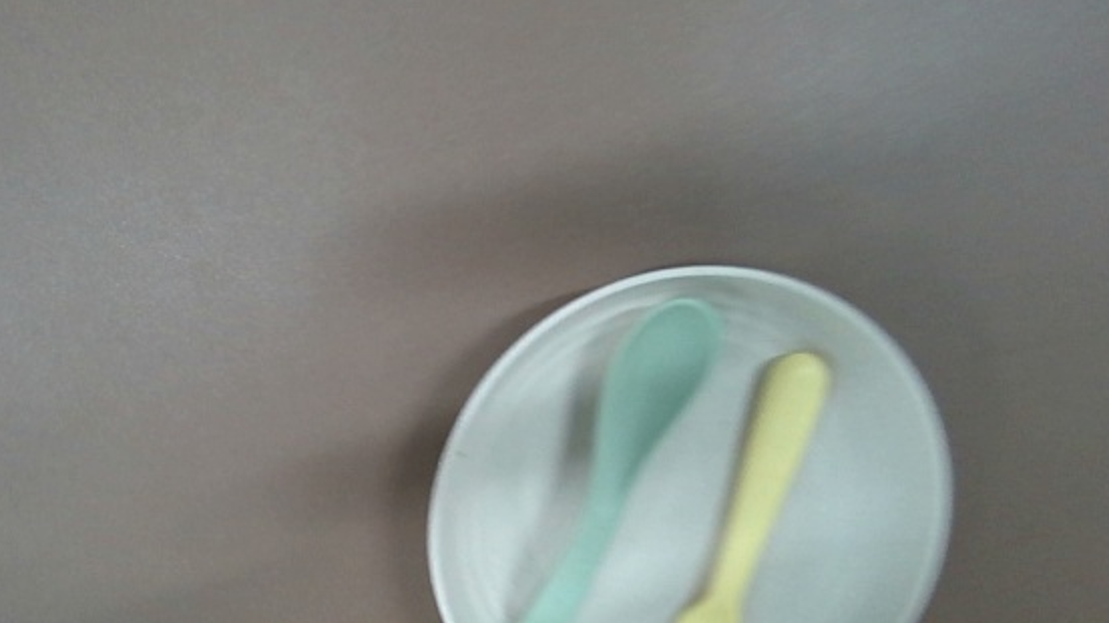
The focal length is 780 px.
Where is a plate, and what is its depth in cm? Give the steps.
Location: (852, 559)
Edges: (429, 552), (950, 471)
Size in the image = sqrt((950 - 429)**2 + (552 - 471)**2) = 527 px
Physical size ~ 20.2 cm
Distance = focal length * physical size / size in the image = 780 * 20.2 / 527 = 29.9 cm
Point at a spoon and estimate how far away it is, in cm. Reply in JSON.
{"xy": [659, 366], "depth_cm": 28.4}
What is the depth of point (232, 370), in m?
0.291
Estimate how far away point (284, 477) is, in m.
0.301
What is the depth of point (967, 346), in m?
0.315
